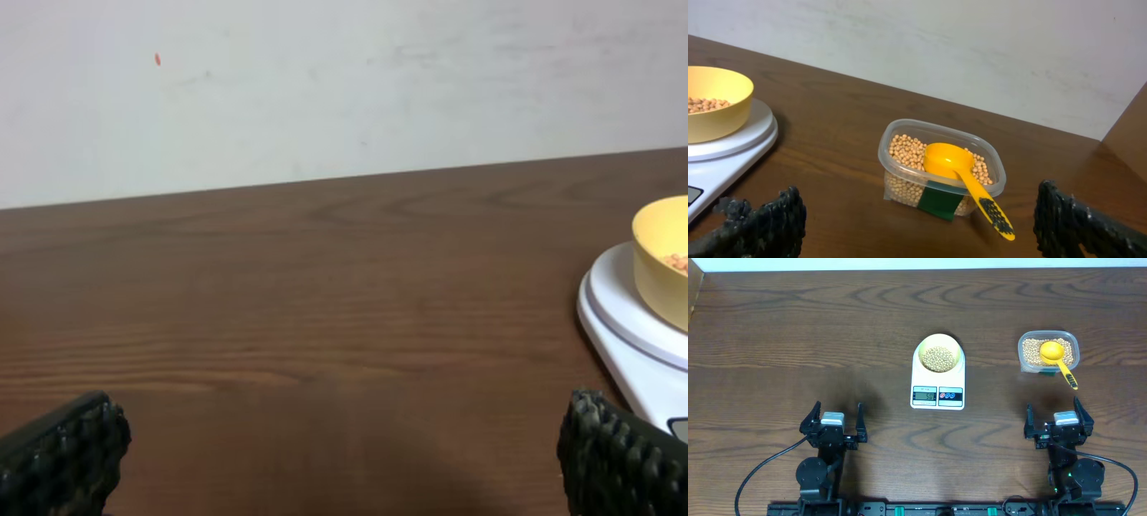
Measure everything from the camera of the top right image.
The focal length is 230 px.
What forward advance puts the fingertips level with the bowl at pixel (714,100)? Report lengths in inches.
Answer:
8.6 in ahead.
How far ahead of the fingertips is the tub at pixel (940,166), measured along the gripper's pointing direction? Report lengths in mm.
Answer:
Looks like 162 mm.
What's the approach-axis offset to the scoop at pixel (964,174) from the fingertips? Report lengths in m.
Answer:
That'd be 0.145 m.
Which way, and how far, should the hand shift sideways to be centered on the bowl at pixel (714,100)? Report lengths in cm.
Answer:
Roughly 26.6 cm left.
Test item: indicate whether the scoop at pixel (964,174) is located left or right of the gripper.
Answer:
Right, judging by the image.
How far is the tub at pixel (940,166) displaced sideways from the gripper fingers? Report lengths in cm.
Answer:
About 2.9 cm right, I think.
